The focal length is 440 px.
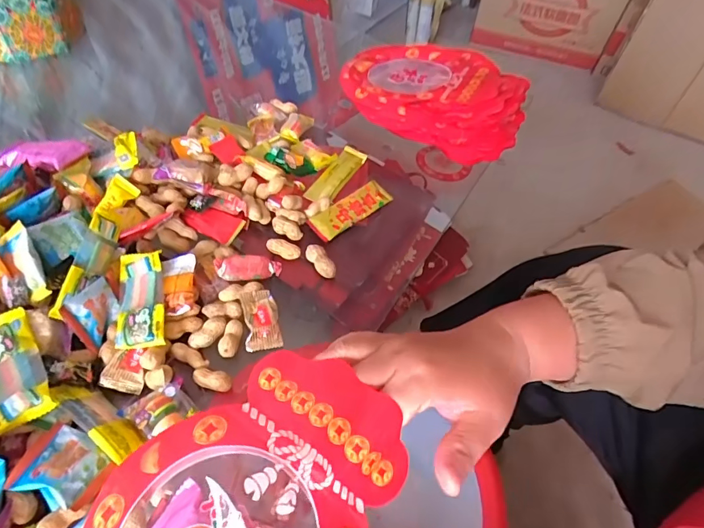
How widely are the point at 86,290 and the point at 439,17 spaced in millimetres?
1494

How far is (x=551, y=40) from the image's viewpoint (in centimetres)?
137.4

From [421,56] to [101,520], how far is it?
2.052 feet

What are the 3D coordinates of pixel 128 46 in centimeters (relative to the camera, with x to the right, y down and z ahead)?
(-47.6, -46.1, 92.4)

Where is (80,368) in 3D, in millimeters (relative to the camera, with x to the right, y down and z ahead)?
(-209, 80, 334)

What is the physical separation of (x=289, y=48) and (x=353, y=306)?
0.810 meters

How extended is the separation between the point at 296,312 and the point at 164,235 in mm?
511

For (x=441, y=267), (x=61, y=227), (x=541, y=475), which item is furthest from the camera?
(x=441, y=267)

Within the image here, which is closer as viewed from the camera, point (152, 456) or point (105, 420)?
point (152, 456)

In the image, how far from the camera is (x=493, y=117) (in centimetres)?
52.3

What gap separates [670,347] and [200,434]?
0.316 m

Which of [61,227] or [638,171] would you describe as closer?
[61,227]

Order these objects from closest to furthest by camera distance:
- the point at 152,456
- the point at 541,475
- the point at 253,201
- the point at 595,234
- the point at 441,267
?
the point at 152,456, the point at 253,201, the point at 541,475, the point at 441,267, the point at 595,234

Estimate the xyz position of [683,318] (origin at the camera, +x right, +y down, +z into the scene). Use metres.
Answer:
(0.228, 0.038, 0.311)

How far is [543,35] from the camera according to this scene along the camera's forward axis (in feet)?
4.481

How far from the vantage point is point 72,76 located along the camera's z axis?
0.826 m

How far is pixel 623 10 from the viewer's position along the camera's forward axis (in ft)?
4.220

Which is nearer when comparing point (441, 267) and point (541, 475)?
point (541, 475)

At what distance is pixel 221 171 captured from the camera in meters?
0.477

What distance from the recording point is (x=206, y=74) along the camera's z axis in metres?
1.095

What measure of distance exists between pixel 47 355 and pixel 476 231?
954 millimetres

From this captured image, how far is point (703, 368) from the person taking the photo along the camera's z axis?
1.082 ft

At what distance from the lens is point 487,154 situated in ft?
1.833
